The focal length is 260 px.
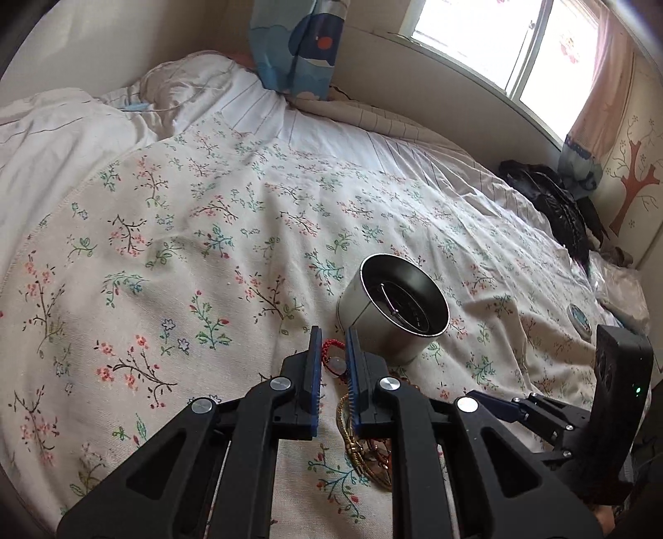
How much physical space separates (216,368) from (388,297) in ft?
0.57

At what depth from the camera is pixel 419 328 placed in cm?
23.7

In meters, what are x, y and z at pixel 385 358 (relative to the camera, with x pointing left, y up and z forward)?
(-0.049, -0.078, 0.211)

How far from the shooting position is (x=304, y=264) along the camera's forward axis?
0.26m

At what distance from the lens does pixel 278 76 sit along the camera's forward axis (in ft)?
2.19

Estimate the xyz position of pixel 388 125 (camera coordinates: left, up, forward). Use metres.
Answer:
(-0.209, 0.506, 0.780)

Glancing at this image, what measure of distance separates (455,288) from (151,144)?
476 millimetres

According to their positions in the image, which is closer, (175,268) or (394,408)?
(394,408)

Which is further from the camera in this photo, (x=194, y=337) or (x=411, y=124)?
(x=411, y=124)

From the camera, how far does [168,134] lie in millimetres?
353

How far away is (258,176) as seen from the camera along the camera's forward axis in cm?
38.0

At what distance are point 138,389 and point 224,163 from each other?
390 millimetres

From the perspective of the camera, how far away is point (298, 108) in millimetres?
750

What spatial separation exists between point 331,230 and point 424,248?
5.67 inches

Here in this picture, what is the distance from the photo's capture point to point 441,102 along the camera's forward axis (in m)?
0.86

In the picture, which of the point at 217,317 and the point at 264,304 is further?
the point at 264,304

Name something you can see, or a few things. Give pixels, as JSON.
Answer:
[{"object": "tin", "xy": [394, 311]}, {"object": "small round lid", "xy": [579, 317]}, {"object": "blue patterned cushion", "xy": [294, 45]}]

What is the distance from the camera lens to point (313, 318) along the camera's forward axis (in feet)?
0.72
